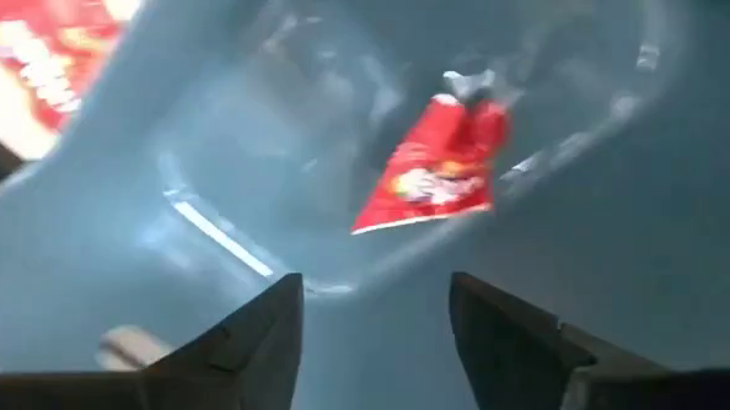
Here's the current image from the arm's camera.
I need to center on the red packet at <436, 179>. Shift left or right? -> The answer is right.
How much does the wrist need to advance for the fingertips to be even with the red packet at <436, 179>? -> Approx. 8.5 cm.
Need the vertical delta between the gripper's pointing axis and the red packet at <436, 179> in tool coordinates. -> Around 0.9 cm up, I think.
